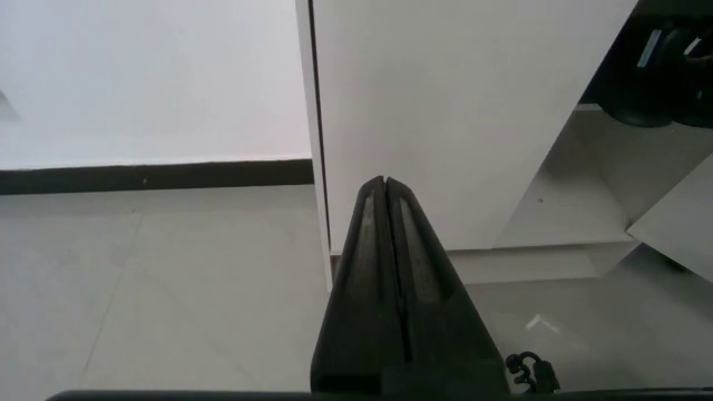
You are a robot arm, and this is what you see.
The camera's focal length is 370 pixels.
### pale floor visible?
Yes.

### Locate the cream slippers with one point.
I don't see any cream slippers in this image.

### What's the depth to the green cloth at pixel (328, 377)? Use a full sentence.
I can't tell, because I don't see any green cloth.

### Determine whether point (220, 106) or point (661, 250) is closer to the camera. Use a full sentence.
Between point (220, 106) and point (661, 250), the one closer to the camera is point (661, 250).

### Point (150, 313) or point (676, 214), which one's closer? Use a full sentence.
Between point (676, 214) and point (150, 313), the lens is nearest to point (676, 214).

